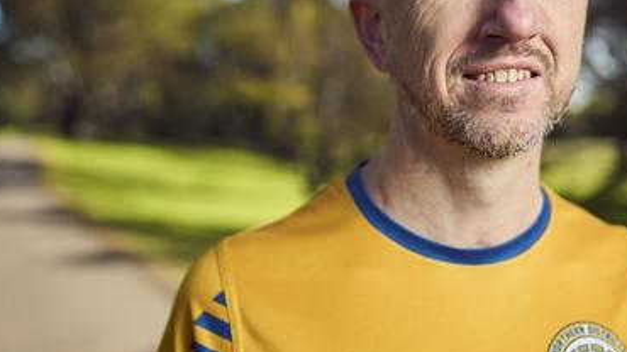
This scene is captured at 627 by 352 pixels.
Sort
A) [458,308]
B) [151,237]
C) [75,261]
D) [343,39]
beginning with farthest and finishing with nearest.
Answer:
[343,39], [151,237], [75,261], [458,308]

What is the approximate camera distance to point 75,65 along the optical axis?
1608 inches

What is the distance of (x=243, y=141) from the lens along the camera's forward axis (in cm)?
3546

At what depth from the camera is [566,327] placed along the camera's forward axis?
1.65 m

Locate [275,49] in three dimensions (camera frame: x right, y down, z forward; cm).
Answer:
(-79, -263, 1735)

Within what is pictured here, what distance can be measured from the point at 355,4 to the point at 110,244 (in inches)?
454

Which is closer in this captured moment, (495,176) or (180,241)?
(495,176)

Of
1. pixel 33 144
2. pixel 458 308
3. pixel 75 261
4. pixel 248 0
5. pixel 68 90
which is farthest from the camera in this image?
pixel 68 90

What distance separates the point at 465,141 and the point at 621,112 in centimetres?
2623

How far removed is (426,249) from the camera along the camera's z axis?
1.64 meters

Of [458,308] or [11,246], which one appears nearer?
[458,308]

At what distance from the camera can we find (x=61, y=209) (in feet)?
55.0

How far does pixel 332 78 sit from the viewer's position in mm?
16880

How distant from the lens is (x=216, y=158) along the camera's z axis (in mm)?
37726

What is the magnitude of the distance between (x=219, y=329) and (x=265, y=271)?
0.14 metres

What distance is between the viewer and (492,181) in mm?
1650

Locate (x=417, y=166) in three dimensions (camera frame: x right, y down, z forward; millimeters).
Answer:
(209, -19, 1665)

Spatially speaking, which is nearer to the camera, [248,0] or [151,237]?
[151,237]

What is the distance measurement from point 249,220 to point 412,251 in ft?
55.0

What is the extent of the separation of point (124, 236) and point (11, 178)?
8272mm

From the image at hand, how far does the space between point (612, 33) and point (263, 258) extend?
78.4 feet

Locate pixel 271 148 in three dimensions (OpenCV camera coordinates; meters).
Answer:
(-1.20, -0.82, 24.41)

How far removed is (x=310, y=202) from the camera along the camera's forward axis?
1816 mm
